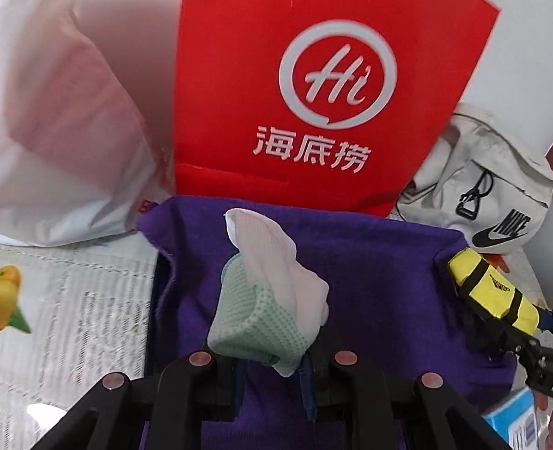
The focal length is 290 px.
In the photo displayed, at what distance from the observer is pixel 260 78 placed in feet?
0.570

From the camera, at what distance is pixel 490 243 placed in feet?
1.024

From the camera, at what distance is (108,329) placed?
0.569ft

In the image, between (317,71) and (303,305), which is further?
(317,71)

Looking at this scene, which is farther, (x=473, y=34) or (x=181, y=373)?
(x=473, y=34)

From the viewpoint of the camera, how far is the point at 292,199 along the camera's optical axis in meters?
0.259

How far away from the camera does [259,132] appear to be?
207 millimetres

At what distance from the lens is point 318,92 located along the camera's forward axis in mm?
182

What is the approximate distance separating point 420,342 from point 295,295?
0.685 ft

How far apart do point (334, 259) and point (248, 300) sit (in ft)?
0.645

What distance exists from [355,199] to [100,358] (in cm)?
25.6

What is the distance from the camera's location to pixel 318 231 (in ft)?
0.860

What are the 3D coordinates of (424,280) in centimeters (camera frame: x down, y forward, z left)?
(6.0, 27.8, -16.3)

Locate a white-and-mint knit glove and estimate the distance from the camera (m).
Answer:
[270,294], 0.079 m

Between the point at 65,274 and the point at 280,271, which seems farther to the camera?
the point at 65,274

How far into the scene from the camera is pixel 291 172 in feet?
0.778

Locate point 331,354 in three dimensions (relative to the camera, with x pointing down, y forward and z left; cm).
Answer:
(4.0, 8.1, -1.7)

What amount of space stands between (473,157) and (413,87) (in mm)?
143
